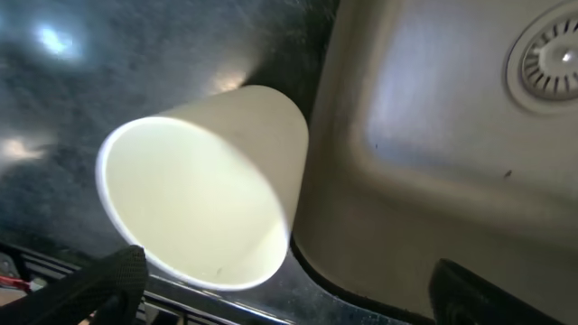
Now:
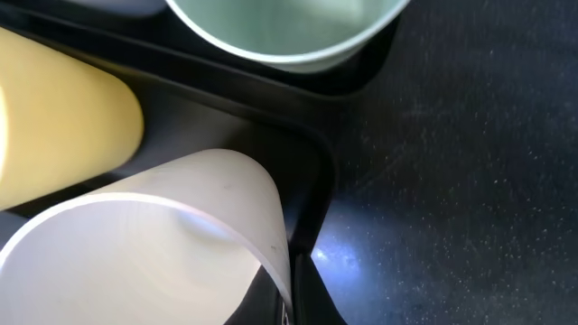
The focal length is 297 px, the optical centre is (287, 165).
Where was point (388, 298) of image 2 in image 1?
out of view
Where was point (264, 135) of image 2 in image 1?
out of view
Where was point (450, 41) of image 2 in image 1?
out of view
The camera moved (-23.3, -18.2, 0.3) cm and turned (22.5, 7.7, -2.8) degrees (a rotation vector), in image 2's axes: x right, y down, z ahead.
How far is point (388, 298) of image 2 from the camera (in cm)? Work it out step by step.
Same point in image 1: out of view, so can't triangulate
Depth by eye ≈ 15.7 cm
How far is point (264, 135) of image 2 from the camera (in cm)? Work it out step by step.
Same point in image 1: out of view, so can't triangulate
Depth by eye ≈ 15.2 cm
